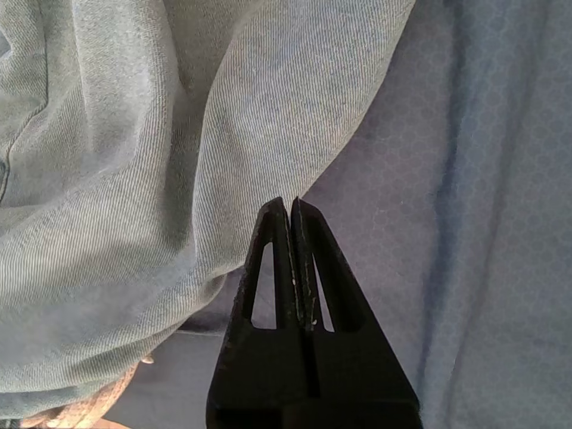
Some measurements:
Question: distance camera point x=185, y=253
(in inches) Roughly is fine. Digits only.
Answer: 7

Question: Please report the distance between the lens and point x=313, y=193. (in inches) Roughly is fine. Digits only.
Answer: 8

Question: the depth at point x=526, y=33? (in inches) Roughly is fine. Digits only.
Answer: 7

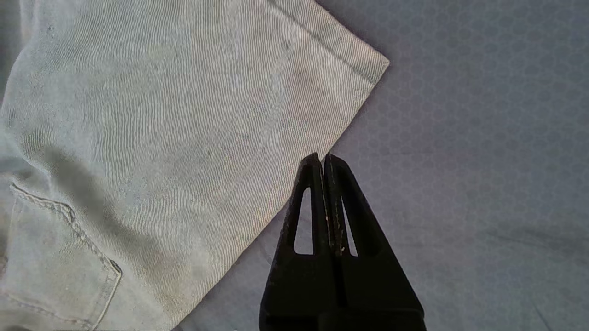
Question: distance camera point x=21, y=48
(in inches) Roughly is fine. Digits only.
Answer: 9

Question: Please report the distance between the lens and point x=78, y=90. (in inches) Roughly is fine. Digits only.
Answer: 9

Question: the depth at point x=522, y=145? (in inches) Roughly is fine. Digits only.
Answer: 7

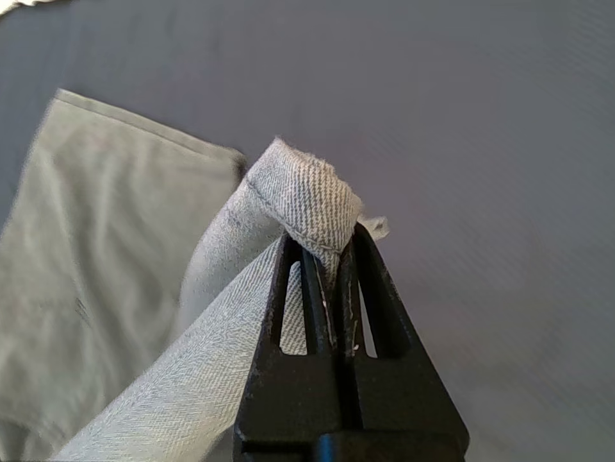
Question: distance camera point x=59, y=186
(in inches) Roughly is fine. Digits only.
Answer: 20

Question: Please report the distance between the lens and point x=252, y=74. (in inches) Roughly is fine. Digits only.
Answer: 19

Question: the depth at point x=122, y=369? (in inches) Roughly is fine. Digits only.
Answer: 17

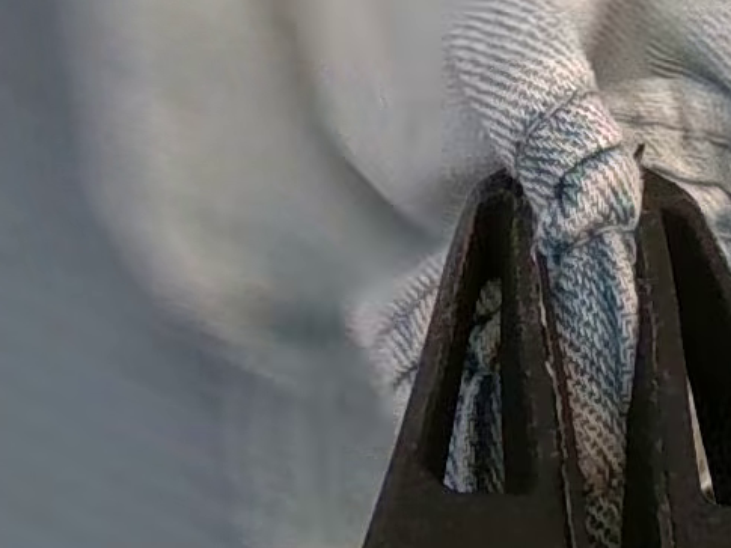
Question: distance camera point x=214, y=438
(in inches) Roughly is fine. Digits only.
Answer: 9

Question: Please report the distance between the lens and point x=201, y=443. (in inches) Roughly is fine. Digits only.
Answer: 9

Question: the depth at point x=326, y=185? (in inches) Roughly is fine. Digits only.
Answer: 8

